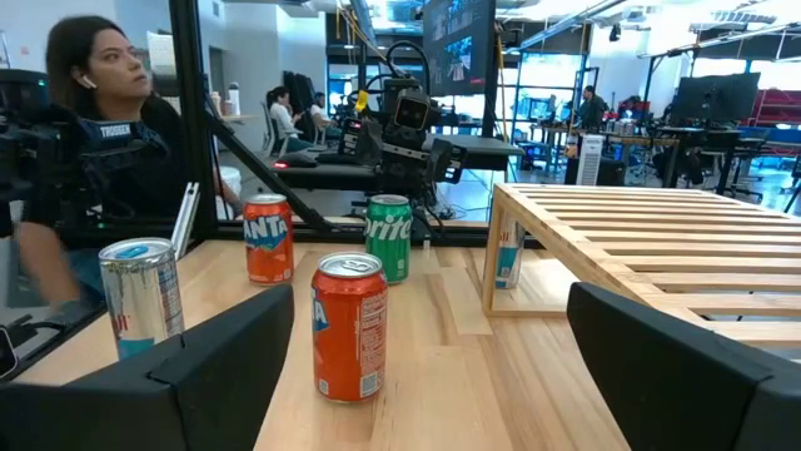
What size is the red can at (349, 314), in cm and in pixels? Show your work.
True size ≈ 12.7 cm
Edge pixels: (349, 253), (349, 401)
Size in the image = 401 − 253 = 148 px
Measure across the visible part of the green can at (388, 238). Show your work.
True size ≈ 6.2 cm
Edge pixels: (365, 238), (409, 239)
Size in the image = √((409 − 365)² + (239 − 238)²) = 44 px
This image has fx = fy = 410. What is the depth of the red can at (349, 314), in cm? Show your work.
Distance = focal length × true size ÷ size in the image = 410 × 12.7 ÷ 148 = 35.2 cm
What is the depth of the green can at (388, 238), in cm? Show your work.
Distance = focal length × true size ÷ size in the image = 410 × 6.2 ÷ 44 = 57.8 cm
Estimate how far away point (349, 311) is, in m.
0.323
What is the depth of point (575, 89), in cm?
493.8
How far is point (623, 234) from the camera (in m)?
0.299
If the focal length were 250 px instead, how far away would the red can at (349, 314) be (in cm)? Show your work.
Distance = focal length × true size ÷ size in the image = 250 × 12.7 ÷ 148 = 21.5 cm
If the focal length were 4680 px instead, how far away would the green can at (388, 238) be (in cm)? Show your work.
Distance = focal length × true size ÷ size in the image = 4680 × 6.2 ÷ 44 = 659.5 cm
